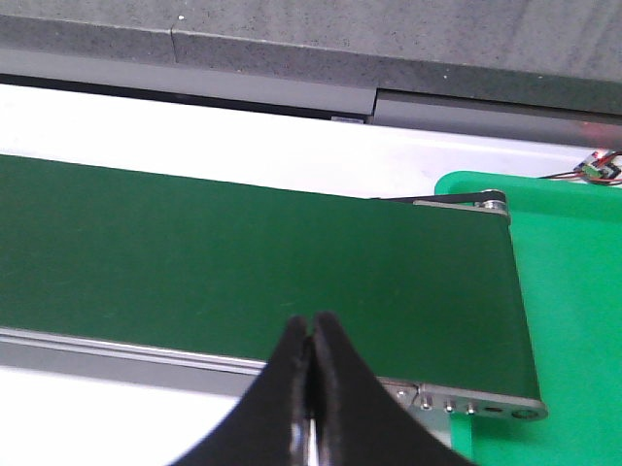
distance, fingertips to the green tray near (567, 223): 44.5 cm
